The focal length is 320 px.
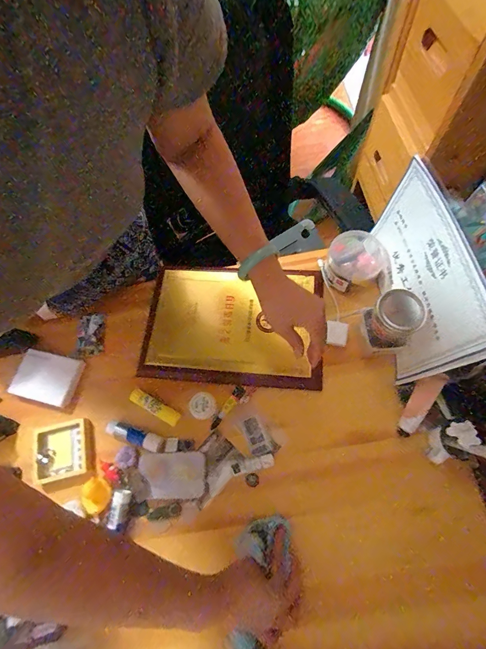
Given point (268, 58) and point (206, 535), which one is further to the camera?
point (268, 58)

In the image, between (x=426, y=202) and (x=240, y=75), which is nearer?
(x=426, y=202)

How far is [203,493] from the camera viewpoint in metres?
0.49

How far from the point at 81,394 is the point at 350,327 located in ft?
1.65

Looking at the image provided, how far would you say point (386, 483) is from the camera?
49.9 cm

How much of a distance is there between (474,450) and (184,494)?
1.402ft

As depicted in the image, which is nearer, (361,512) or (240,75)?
(361,512)

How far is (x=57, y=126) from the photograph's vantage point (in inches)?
14.74

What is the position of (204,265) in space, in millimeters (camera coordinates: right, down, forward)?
(-76, -117, 635)

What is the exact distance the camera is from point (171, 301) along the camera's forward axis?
0.63m

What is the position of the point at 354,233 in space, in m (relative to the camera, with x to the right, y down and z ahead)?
(0.208, -0.169, 0.591)

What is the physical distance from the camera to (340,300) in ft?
1.97

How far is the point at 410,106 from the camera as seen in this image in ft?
1.69

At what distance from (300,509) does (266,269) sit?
14.71 inches

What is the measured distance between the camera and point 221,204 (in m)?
0.43

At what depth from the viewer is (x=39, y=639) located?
1.421 feet

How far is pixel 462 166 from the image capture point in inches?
21.67

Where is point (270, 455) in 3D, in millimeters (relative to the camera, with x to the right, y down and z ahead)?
(44, 211, 507)

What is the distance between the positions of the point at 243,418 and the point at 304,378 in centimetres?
12.3

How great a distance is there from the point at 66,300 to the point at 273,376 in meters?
0.38

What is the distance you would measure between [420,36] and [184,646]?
0.93m
